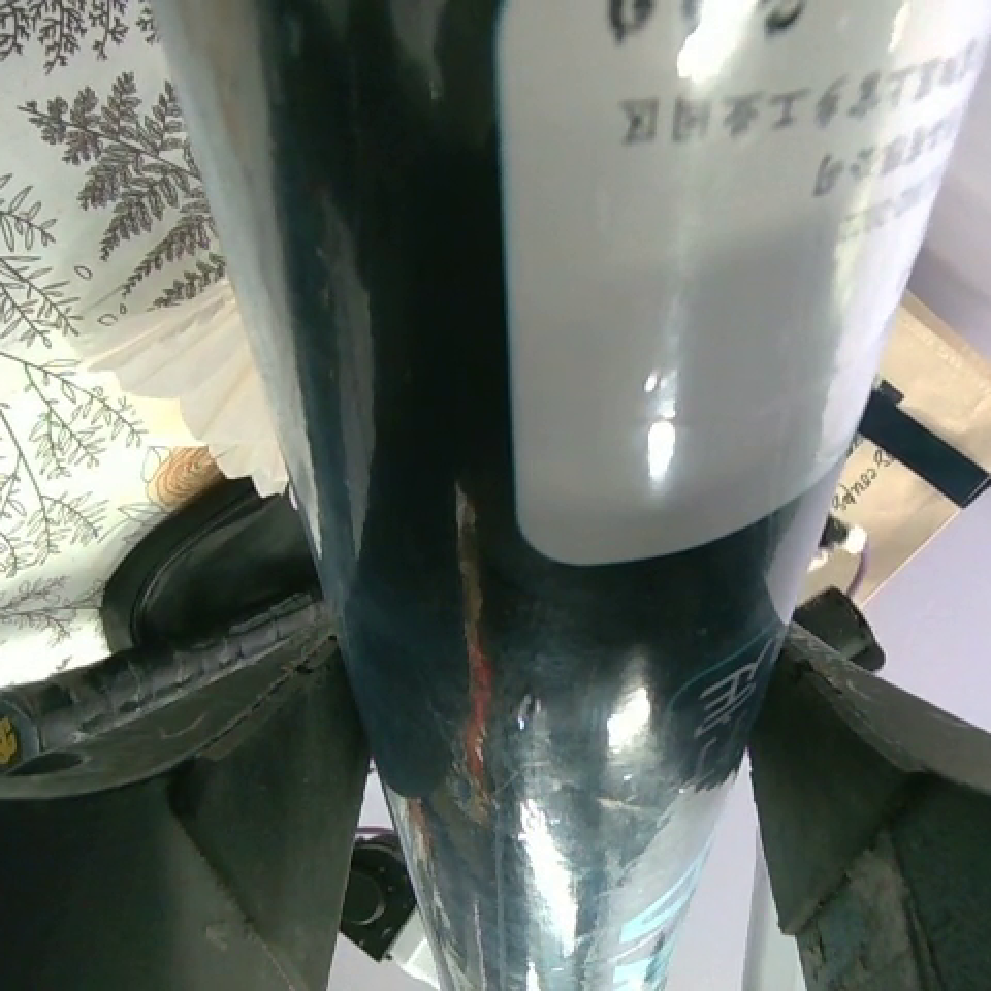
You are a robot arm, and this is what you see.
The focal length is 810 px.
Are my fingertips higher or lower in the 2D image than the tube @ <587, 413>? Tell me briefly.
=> In the 2D image, the fingertips appear lower than the tube @ <587, 413>.
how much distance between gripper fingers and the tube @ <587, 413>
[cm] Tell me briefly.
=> Straight-line range from the fingertips to the tube @ <587, 413>: 8.8 centimetres.
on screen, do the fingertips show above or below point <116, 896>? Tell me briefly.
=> The fingertips appear above point <116, 896> in the photo.
